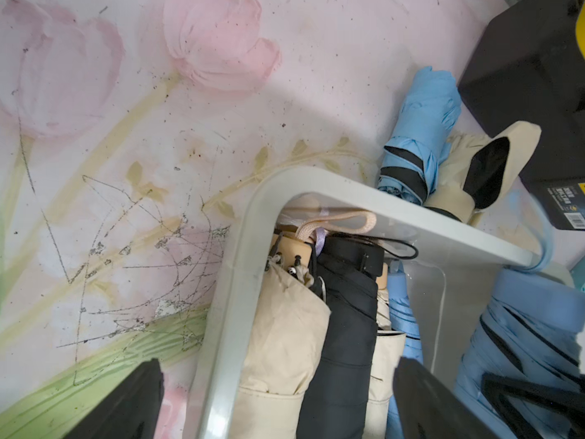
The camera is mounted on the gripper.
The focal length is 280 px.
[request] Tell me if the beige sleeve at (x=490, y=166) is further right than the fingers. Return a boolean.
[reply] true
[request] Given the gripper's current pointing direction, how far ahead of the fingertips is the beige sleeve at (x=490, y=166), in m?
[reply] Close to 0.212 meters.
